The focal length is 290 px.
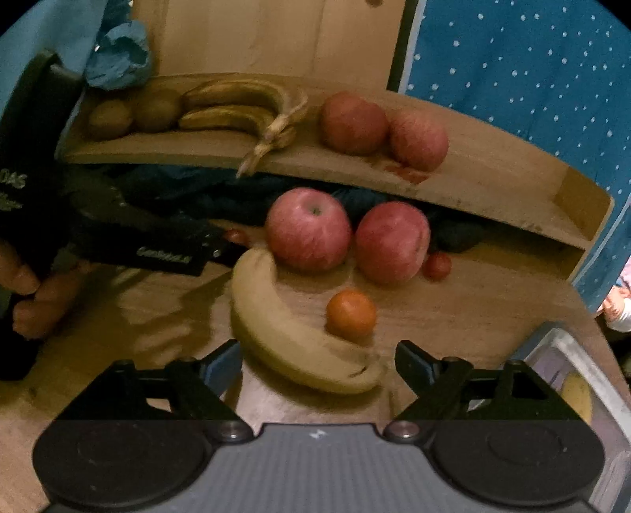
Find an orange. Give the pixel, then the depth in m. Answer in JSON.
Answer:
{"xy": [351, 314], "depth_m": 0.177}

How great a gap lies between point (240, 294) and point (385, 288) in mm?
121

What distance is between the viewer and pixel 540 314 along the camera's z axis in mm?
235

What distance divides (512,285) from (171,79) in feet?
1.480

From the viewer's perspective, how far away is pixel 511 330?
0.214m

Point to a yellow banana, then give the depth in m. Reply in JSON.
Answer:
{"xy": [292, 336], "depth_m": 0.149}

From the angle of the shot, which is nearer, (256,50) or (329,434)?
(329,434)

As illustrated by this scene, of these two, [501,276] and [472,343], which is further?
[501,276]

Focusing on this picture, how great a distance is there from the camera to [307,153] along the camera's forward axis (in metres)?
0.253

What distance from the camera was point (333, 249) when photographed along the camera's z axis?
0.685 ft

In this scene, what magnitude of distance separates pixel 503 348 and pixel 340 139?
234 millimetres

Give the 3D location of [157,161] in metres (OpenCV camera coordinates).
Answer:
(-0.150, -0.105, 0.229)

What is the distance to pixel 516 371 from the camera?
0.075 m

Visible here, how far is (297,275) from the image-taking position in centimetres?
22.7

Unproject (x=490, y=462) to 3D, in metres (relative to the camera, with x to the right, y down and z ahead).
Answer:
(0.033, 0.036, 0.039)

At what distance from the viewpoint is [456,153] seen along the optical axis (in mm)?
307

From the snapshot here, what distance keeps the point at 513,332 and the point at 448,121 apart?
24.4 cm

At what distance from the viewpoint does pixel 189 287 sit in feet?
0.654

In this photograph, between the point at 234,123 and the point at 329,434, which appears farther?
the point at 234,123
